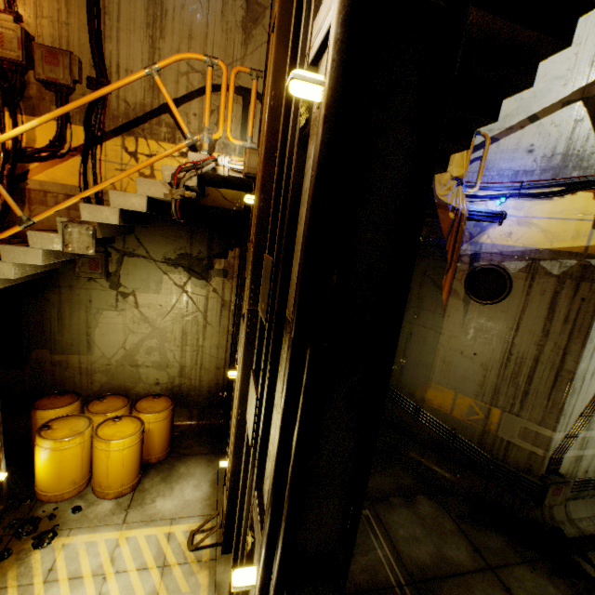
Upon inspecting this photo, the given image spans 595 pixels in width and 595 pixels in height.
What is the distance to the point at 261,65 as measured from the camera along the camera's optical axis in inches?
241

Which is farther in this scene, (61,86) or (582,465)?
(582,465)

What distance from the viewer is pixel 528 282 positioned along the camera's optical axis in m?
5.71

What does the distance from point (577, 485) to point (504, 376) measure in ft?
9.00

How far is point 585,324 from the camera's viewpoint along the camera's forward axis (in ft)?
17.2

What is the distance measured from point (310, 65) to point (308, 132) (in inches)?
13.3

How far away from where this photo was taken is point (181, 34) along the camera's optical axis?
18.7 feet

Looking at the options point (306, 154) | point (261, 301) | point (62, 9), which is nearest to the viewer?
point (306, 154)

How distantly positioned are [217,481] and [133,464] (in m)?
1.63

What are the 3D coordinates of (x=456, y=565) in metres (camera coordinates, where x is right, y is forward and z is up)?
(2.67, 4.98, -4.49)

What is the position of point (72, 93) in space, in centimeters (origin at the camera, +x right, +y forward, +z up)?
(-420, 554, 380)

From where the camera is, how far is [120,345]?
6762 mm

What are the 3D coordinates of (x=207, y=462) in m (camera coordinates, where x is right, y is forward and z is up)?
(-1.93, 6.41, -3.56)

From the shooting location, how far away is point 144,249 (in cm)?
642

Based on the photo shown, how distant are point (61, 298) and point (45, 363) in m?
1.51

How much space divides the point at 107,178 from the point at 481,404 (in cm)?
907

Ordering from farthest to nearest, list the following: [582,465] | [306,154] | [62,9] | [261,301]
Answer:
[582,465], [62,9], [261,301], [306,154]

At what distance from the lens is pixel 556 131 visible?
5.31m

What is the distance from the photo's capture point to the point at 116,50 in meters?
5.54

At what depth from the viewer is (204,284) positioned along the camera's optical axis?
6879 millimetres

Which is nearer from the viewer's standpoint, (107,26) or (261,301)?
(261,301)

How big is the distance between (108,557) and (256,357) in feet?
14.8
